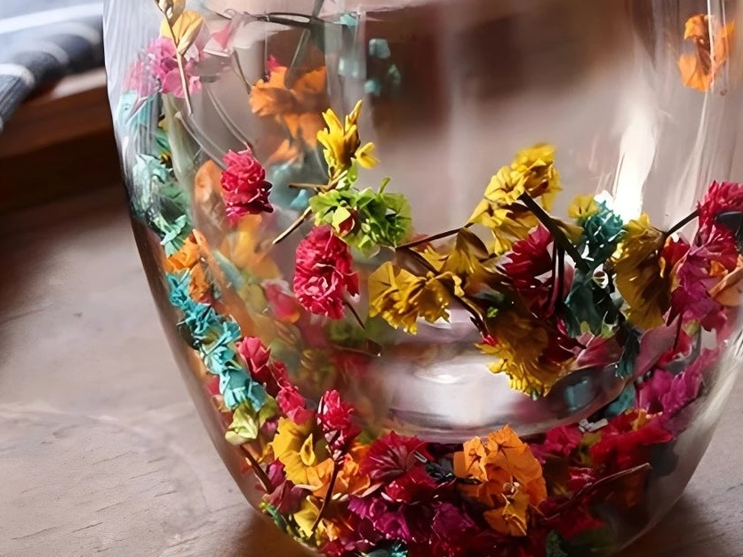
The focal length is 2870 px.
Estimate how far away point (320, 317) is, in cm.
35.6
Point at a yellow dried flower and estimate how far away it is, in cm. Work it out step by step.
Location: (643, 273)
Edges: (635, 217), (649, 328)
Size in pixels = √((649 − 635)² + (328 − 217)²) = 112 px
Actual size ≈ 1.4 cm
Distance = focal length × actual size / size in pixels = 2870 × 1.4 / 112 = 35.9 cm
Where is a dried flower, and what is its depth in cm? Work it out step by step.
Location: (716, 253)
Edges: (695, 320), (739, 182)
Size in pixels = √((739 − 695)² + (320 − 182)²) = 145 px
Actual size ≈ 1.8 cm
Distance = focal length × actual size / size in pixels = 2870 × 1.8 / 145 = 35.6 cm
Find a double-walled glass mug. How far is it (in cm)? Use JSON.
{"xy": [491, 78], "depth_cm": 37.0}
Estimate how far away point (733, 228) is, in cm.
36.3
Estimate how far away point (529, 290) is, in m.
0.349
